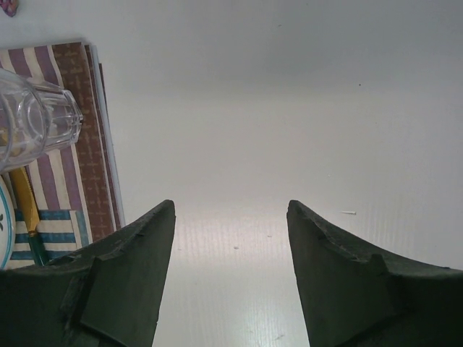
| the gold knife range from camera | 11.3 in. |
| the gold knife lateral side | Left. |
